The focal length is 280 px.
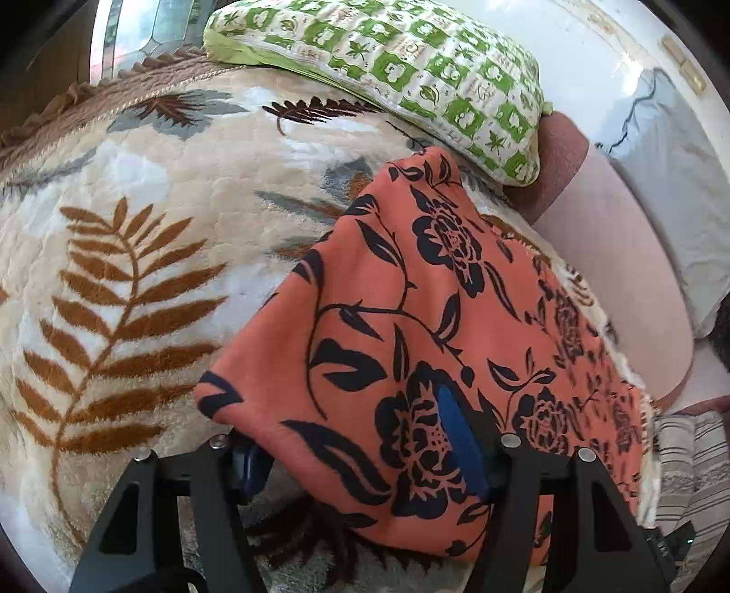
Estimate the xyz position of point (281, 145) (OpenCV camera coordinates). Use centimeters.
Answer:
(-7.0, -14.4, 20.1)

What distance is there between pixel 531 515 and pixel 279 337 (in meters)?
0.093

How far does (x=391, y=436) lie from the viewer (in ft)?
0.338

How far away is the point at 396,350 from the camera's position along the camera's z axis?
118mm

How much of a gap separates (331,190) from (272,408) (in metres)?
0.168

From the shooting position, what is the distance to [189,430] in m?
0.092

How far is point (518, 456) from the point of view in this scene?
65 millimetres

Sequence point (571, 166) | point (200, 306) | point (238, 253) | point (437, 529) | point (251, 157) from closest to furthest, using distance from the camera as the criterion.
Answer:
point (437, 529), point (200, 306), point (238, 253), point (251, 157), point (571, 166)

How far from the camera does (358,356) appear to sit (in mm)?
108

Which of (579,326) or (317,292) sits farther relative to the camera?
(579,326)

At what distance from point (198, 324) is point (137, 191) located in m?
0.113

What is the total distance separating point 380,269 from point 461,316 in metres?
0.058

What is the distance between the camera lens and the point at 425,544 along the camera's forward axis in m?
0.093

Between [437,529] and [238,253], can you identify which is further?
[238,253]

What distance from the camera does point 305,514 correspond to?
9.9cm

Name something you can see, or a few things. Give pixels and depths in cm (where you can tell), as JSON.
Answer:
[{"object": "pink sheet", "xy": [607, 274]}, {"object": "plush leaf-patterned blanket", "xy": [137, 256], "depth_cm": 11.1}, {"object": "grey pillow", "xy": [671, 183]}]

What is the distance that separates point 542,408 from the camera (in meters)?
0.160

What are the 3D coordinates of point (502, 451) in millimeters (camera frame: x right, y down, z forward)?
(41, 41, 69)
